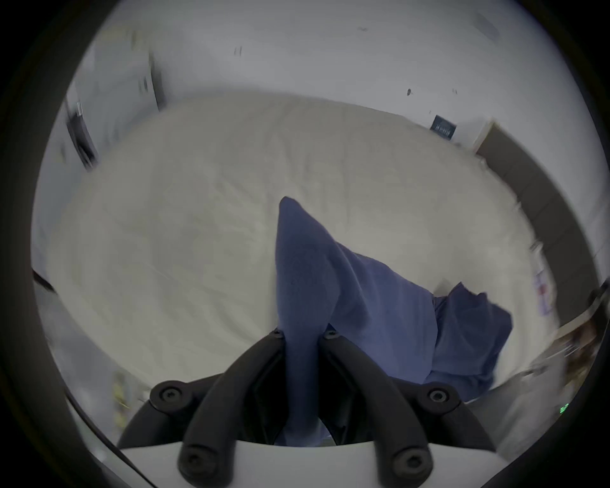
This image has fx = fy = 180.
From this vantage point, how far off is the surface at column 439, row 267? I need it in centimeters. 25.9
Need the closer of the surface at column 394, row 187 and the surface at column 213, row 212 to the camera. surface at column 213, row 212
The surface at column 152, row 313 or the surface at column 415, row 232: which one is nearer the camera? surface at column 152, row 313
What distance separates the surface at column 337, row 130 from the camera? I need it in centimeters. 48.1
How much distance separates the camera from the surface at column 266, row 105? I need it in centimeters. 59.2
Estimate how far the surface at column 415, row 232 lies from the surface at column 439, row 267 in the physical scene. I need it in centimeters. 7.7
